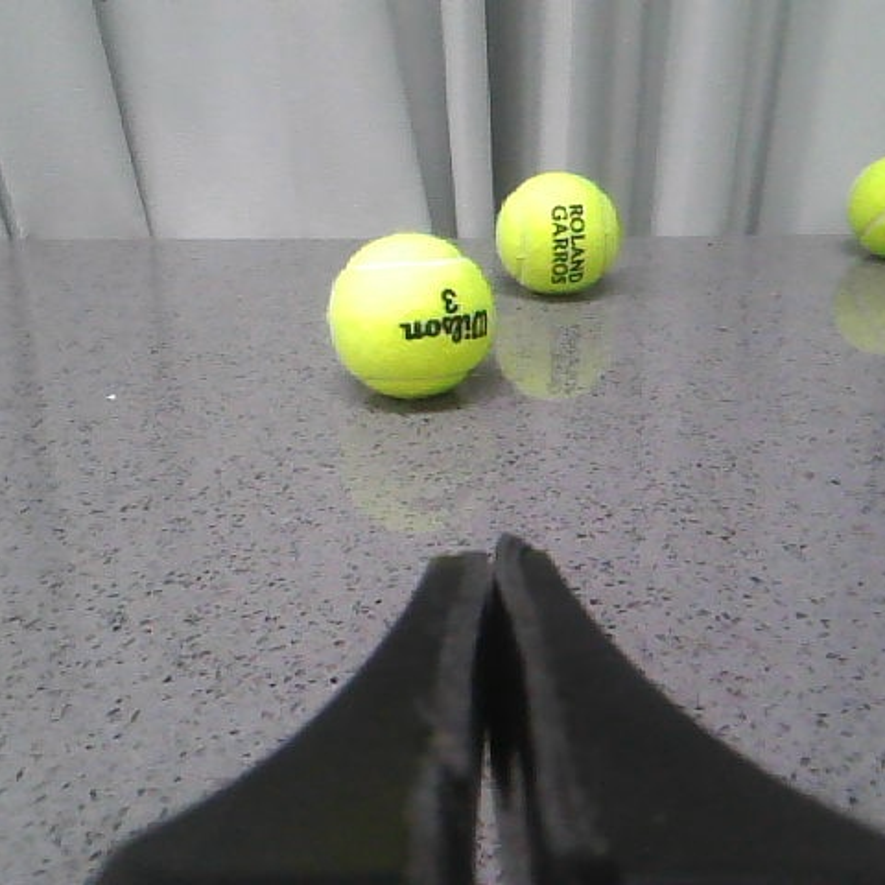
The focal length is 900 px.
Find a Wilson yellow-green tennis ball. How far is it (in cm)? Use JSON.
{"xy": [410, 312], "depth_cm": 34.6}
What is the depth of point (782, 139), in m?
0.64
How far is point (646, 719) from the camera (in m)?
0.08
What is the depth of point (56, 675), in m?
0.23
